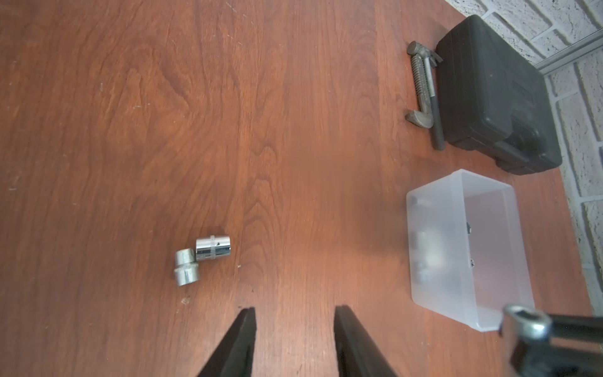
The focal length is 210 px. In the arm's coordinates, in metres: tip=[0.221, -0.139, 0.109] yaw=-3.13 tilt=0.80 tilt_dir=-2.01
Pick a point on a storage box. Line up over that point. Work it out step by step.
Storage box: pixel (428, 294)
Where the gripper would land: (250, 281)
Offset right in the image ≈ 0.193 m
Offset up in the image ≈ -0.021 m
Image right, in the arm's axes = (cos(yaw), sin(yaw)) = (cos(-3.13), sin(-3.13)) = (-1.000, -0.012)
Image up, in the arm's axes = (-sin(yaw), cos(yaw)) = (0.012, -1.000)
Move = offset right × image right + offset up × image up = 0.193 × (-1.000, -0.012) + (-0.021) × (0.012, -1.000) = (-0.193, 0.019) m
Target = tip + move = (0.221, -0.139) + (-0.193, 0.019) = (0.028, -0.120) m
Length of the move = √((-0.193)² + 0.019²) = 0.194 m
Lined up to begin with (within 0.02 m)? 0.194 ≥ 0.02, so no
